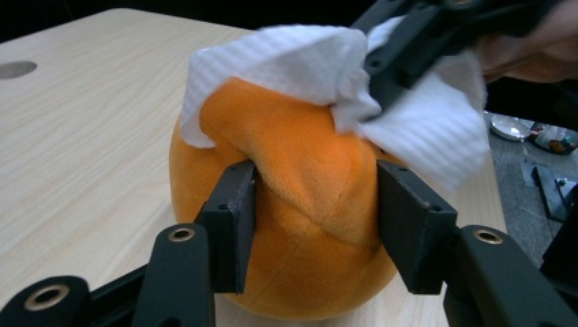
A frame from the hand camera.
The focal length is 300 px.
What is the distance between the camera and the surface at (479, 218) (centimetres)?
21.3 cm
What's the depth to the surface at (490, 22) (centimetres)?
9.8 cm
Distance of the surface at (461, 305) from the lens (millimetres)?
66 mm
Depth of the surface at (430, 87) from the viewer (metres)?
0.105 m
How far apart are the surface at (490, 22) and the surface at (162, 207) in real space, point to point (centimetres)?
20.4 cm
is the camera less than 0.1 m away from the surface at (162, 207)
no
